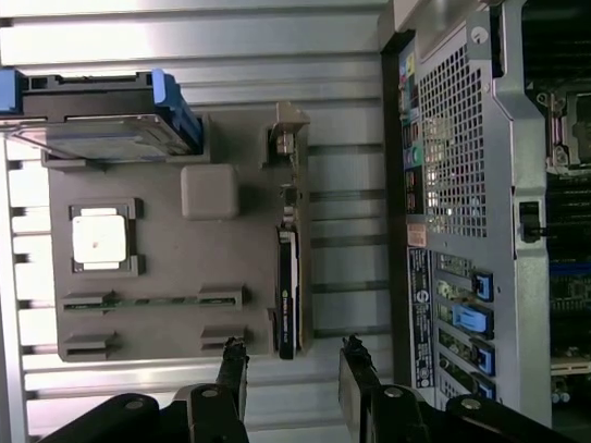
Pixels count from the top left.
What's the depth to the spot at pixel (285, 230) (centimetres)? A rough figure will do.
I'd say 30 cm.
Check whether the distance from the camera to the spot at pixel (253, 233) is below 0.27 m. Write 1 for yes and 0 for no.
0
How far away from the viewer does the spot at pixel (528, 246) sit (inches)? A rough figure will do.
About 8 in.
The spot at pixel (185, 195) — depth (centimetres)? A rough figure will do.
About 22 cm.
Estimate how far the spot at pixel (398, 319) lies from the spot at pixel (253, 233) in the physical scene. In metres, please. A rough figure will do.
They're about 0.14 m apart.
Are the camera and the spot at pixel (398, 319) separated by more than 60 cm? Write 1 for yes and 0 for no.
0
